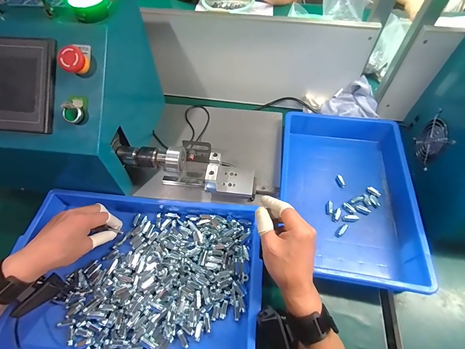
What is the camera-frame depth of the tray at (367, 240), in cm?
52.8
